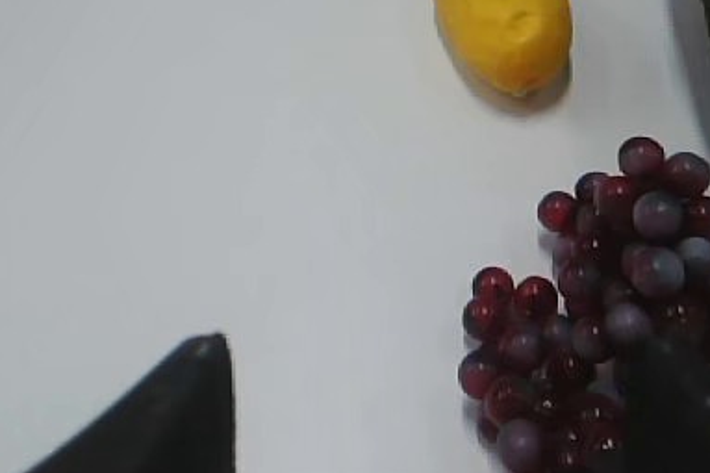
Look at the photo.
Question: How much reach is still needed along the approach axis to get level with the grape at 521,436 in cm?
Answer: 16.4 cm

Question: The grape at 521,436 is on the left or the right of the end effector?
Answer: right

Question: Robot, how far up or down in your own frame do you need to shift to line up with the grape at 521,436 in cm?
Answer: 13.1 cm down

